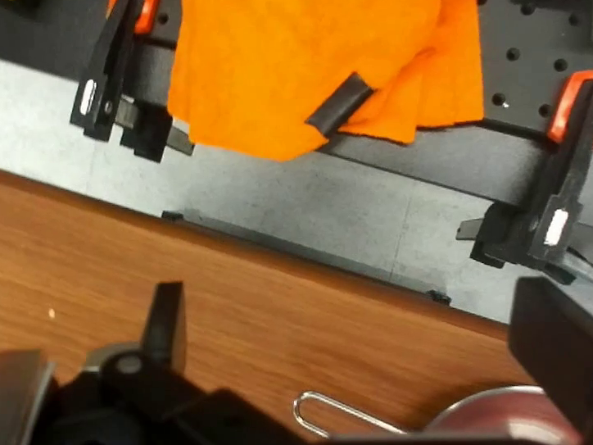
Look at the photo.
1. the depth at the black perforated board located at (531, 89) in mm? Number only.
346
2. How far does the camera sit from the surface at (434, 190) in mm? Number only.
1138
3. What's the spatial distance between the surface at (201, 271) and the black perforated board located at (531, 89) in mm? Number only.
217
